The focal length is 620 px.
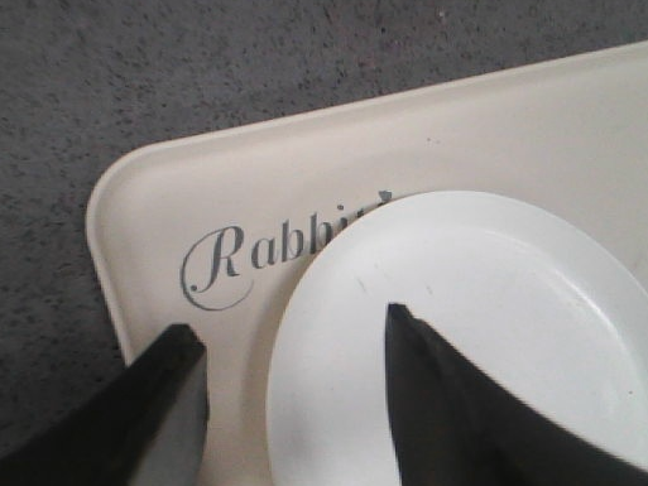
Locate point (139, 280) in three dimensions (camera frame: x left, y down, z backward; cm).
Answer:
(7.0, 1.4, -23.2)

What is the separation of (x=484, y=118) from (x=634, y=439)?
0.513ft

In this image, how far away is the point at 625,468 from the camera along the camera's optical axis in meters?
0.072

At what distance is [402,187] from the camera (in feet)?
0.915

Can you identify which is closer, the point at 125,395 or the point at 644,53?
the point at 125,395

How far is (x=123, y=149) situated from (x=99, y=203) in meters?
0.031

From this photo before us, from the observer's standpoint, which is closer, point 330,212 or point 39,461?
point 39,461

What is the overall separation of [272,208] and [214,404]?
81mm

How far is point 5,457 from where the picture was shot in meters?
0.073

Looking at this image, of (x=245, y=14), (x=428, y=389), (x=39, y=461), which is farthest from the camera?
(x=245, y=14)

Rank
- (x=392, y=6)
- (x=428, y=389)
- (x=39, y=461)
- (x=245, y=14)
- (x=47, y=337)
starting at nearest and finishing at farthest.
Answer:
(x=39, y=461)
(x=428, y=389)
(x=47, y=337)
(x=245, y=14)
(x=392, y=6)

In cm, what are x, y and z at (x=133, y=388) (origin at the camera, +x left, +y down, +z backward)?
(2.8, 2.1, -9.2)

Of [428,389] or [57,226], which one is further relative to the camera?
[57,226]

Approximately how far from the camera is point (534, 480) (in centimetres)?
6.9

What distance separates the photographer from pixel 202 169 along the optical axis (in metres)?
0.252

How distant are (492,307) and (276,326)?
0.314ft

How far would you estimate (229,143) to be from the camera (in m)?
0.255

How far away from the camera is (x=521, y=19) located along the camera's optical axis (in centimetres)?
33.9

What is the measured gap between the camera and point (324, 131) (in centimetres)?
27.3

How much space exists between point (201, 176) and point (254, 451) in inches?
4.27

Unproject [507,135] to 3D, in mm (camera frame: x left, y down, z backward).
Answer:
(-89, -53, -307)

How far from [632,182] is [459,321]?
13.1 cm

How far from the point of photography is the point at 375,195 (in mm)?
273
